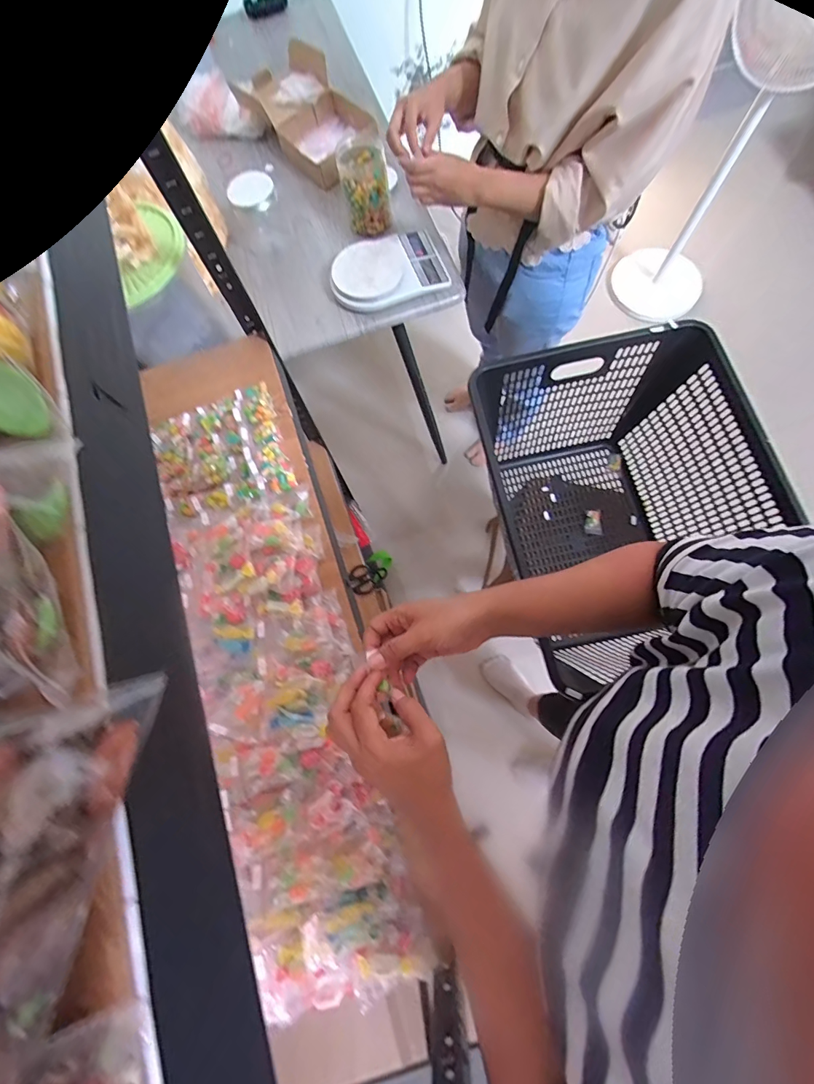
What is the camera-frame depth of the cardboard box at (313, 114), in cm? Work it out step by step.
Opposite edges: (239, 82), (331, 188)
Physical span across the line of sight ≈ 30.1 cm
Span in pixels = √((331 − 239)² + (188 − 82)²) = 140 px
Focal length ≈ 410 px
Depth = focal length × physical span ÷ span in pixels = 410 × 30.1 ÷ 140 = 88.2 cm
